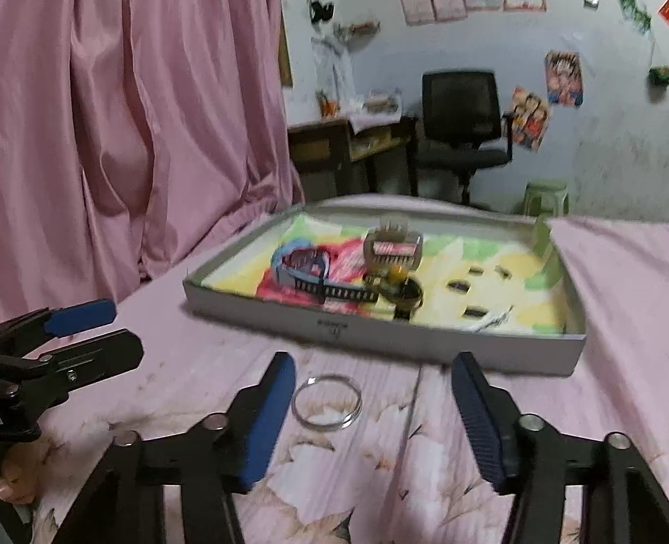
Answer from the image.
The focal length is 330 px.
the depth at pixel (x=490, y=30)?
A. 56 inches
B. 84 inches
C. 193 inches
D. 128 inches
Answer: A.
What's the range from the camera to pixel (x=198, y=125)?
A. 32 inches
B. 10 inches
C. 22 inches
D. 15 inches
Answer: A.
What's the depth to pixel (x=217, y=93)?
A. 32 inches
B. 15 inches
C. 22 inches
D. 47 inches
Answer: A.
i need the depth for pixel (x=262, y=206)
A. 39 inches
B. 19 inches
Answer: A.
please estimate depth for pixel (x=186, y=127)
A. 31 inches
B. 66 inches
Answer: A.
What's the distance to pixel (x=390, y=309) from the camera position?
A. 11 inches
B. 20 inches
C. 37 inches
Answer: A.
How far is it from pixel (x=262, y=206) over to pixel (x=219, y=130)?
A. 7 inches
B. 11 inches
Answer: B.
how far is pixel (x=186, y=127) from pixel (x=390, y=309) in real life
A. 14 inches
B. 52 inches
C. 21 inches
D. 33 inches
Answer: D.
